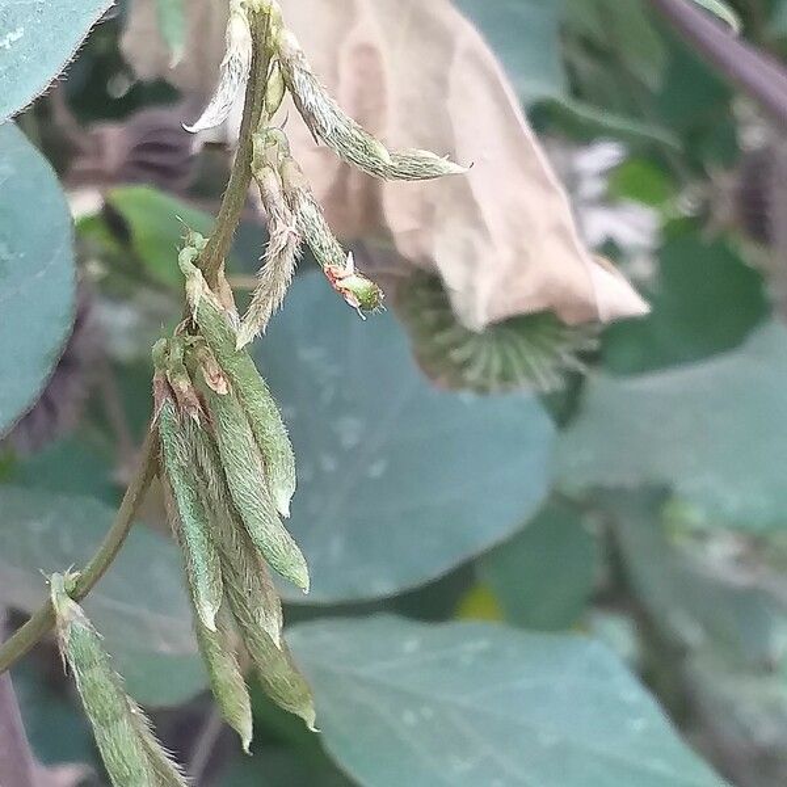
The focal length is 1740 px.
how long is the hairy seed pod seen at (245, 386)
It measures roughly 2.2 centimetres.
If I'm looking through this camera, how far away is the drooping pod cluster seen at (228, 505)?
The camera is 13.9 centimetres from the drooping pod cluster seen at (228, 505).
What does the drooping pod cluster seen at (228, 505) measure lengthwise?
I'd say 4.0 centimetres.
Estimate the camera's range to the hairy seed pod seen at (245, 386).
Estimated at 13.7 centimetres.
